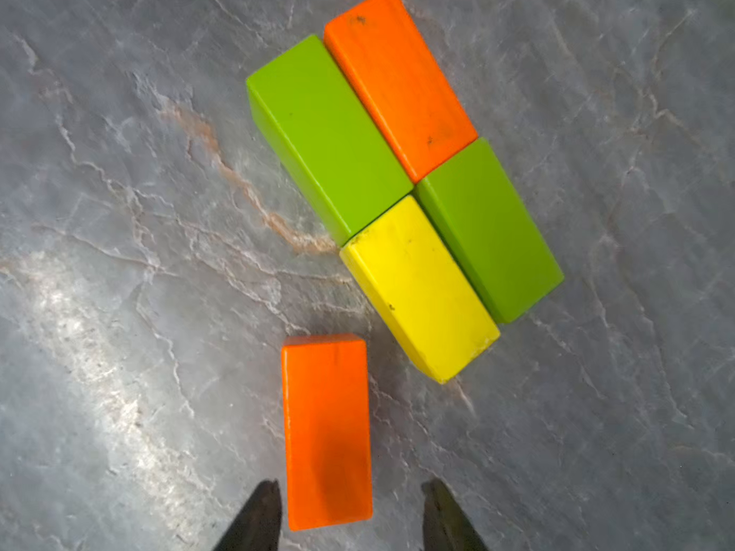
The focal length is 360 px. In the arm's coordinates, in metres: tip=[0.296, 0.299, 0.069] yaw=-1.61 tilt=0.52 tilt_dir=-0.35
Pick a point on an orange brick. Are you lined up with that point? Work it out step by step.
Orange brick: pixel (326, 433)
Where the gripper would land: (332, 461)
Offset right in the picture: about -0.002 m
Offset up in the picture: about 0.010 m
Picture right, in the arm's axes = (cos(yaw), sin(yaw)) = (cos(-1.61), sin(-1.61)) = (-0.039, -0.999)
Picture up, in the arm's axes = (-sin(yaw), cos(yaw)) = (0.999, -0.039)
Move = offset right * picture right + offset up * picture up = -0.002 * (-0.039, -0.999) + 0.010 * (0.999, -0.039) = (0.010, 0.002) m
New position = tip + move = (0.296, 0.299) + (0.010, 0.002) = (0.306, 0.301) m
Distance to move = sqrt(0.010^2 + 0.002^2) = 0.010 m
Lined up (within 0.02 m)? 0.010 < 0.02, so yes
